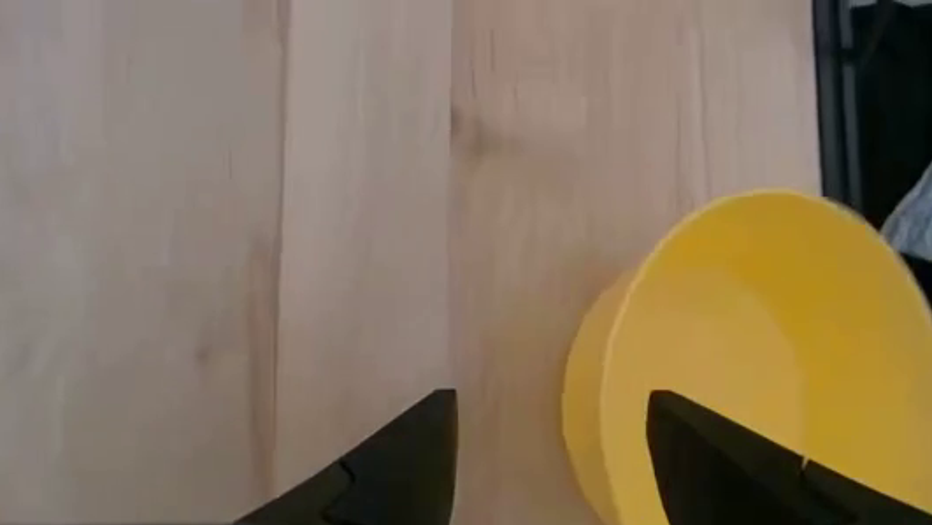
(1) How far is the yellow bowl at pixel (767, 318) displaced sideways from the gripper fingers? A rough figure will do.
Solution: For the yellow bowl at pixel (767, 318): 3 in to the right.
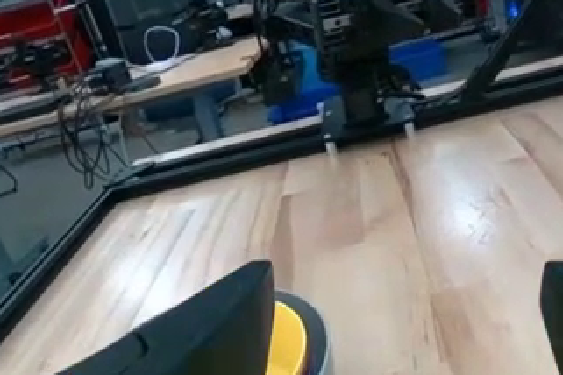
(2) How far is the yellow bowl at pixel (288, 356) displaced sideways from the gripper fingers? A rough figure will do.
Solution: For the yellow bowl at pixel (288, 356): 2 in to the left.
